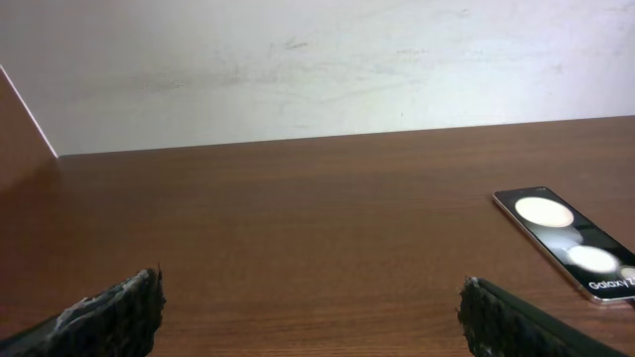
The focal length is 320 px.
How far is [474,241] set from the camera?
346 millimetres

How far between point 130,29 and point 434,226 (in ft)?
1.837

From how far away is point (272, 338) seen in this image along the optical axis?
27.2 centimetres

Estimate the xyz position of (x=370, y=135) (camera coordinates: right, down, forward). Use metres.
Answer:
(0.100, -0.084, 0.614)

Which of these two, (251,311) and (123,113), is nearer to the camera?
(251,311)

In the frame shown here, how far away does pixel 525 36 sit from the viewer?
0.527 metres

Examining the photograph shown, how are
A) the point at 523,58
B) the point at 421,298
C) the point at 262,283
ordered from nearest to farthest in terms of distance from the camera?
the point at 421,298, the point at 262,283, the point at 523,58

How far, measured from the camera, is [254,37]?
0.533 m

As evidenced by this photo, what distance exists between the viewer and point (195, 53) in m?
0.547

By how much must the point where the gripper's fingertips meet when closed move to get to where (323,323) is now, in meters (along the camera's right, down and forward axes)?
(0.006, 0.092, 0.185)

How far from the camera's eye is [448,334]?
0.259 metres

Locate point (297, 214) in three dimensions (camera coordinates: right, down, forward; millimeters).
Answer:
(-27, 46, 420)

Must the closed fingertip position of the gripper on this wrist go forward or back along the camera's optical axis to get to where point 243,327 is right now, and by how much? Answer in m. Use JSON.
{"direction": "forward", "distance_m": 0.188}

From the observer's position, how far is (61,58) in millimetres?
553

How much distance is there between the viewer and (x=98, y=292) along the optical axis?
0.335 m

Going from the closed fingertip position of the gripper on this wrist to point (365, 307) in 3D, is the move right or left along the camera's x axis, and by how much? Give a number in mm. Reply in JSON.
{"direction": "right", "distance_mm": 44}

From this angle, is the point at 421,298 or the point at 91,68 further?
the point at 91,68

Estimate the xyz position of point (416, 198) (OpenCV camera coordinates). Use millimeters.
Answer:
(130, 26, 426)

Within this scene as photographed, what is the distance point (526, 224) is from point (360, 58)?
0.360 m

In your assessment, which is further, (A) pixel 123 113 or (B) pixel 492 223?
(A) pixel 123 113

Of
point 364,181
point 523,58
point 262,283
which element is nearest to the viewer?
point 262,283

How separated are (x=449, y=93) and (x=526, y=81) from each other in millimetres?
133

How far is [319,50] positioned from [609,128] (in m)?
0.514

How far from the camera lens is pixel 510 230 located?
35.6 cm

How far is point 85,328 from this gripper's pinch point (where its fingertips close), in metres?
0.055

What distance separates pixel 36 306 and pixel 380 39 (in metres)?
0.574

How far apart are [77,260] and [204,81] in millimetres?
342
